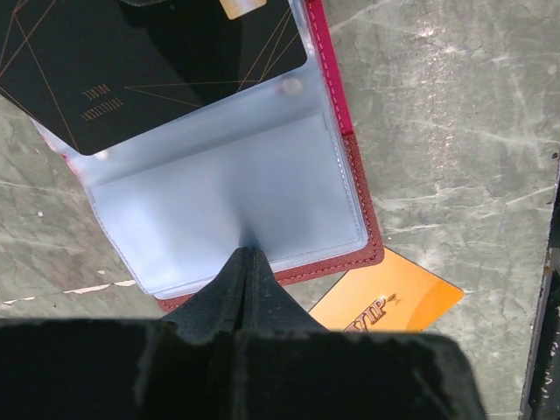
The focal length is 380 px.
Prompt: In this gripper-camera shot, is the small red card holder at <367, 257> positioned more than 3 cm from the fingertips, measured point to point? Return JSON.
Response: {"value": true}

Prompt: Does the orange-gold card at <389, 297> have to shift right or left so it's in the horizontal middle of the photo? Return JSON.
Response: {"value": "left"}

